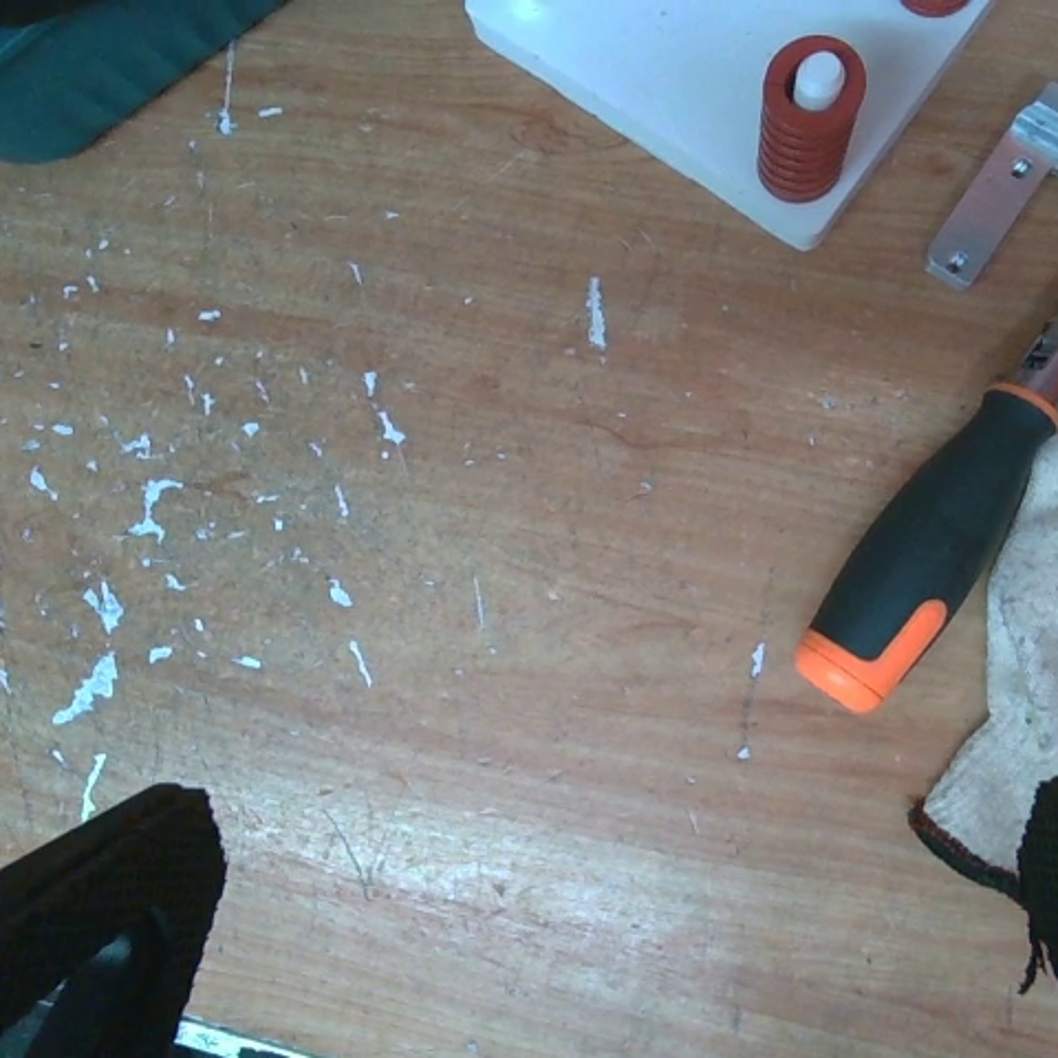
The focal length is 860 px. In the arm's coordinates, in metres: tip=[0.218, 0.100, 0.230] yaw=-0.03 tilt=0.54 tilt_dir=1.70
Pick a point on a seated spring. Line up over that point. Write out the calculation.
Seated spring: at (812, 113)
Where the gripper would land: (685, 656)
Error right in the picture ≈ 0.041 m
Error up in the picture ≈ 0.163 m
Picture right, in the arm's axes = (cos(yaw), sin(yaw)) = (cos(-0.03), sin(-0.03)) = (1.000, -0.030)
Picture up, in the arm's axes = (-sin(yaw), cos(yaw)) = (0.030, 1.000)
Move = error right * picture right + error up * picture up = 0.041 * (1.000, -0.030) + 0.163 * (0.030, 1.000) = (0.046, 0.162) m
New position = tip + move = (0.218, 0.100) + (0.046, 0.162) = (0.264, 0.262) m
Length of the move = sqrt(0.046^2 + 0.162^2) = 0.168 m
Lined up to begin with (within 0.02 m)? 0.168 >= 0.02, so no
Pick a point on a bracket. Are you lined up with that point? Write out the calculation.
Bracket: at (1037, 179)
Where the gripper would land: (685, 656)
Error right in the picture ≈ 0.125 m
Error up in the picture ≈ 0.167 m
Picture right, in the arm's axes = (cos(yaw), sin(yaw)) = (cos(-0.03), sin(-0.03)) = (1.000, -0.030)
Picture up, in the arm's axes = (-sin(yaw), cos(yaw)) = (0.030, 1.000)
Move = error right * picture right + error up * picture up = 0.125 * (1.000, -0.030) + 0.167 * (0.030, 1.000) = (0.130, 0.163) m
New position = tip + move = (0.218, 0.100) + (0.130, 0.163) = (0.348, 0.263) m
Length of the move = sqrt(0.130^2 + 0.163^2) = 0.208 m
Lined up (within 0.02 m)? 0.208 >= 0.02, so no
